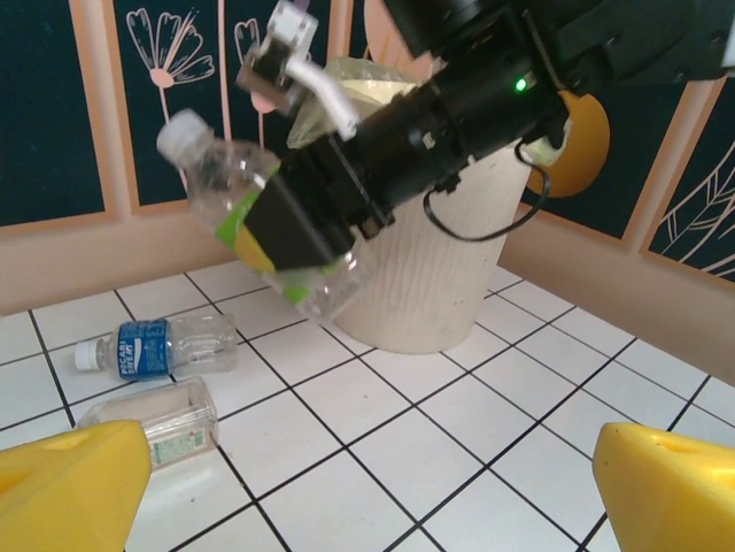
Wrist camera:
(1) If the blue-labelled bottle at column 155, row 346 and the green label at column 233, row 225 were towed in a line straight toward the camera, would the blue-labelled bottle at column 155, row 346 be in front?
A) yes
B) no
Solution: B
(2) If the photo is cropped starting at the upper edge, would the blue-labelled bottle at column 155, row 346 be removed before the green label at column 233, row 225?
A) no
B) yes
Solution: A
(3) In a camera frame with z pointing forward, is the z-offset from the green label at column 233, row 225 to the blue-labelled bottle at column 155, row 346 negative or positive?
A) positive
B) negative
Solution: A
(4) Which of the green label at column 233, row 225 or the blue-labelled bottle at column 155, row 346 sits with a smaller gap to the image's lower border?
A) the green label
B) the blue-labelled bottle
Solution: B
